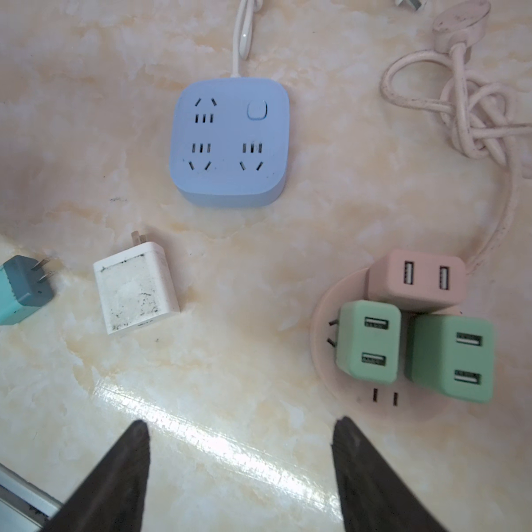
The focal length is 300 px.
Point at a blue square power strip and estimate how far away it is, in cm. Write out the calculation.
Pixel: (233, 113)
Opposite edges: (171, 139), (288, 145)
Span in pixels = sqrt((288 - 171)^2 + (145 - 139)^2) = 117 px
Real span ≈ 9.7 cm
Depth = focal length * real span / span in pixels = 300 * 9.7 / 117 = 24.9 cm
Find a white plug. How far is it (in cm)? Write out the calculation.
Pixel: (132, 275)
Opposite edges: (125, 250), (144, 325)
Span in pixels = sqrt((144 - 125)^2 + (325 - 250)^2) = 77 px
Real span ≈ 5.7 cm
Depth = focal length * real span / span in pixels = 300 * 5.7 / 77 = 22.2 cm
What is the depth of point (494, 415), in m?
0.212
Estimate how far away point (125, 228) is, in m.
0.275
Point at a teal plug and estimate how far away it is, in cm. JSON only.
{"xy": [14, 291], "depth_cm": 24.9}
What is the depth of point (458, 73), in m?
0.216
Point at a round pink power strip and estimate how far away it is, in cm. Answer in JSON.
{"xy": [401, 401], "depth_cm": 19.6}
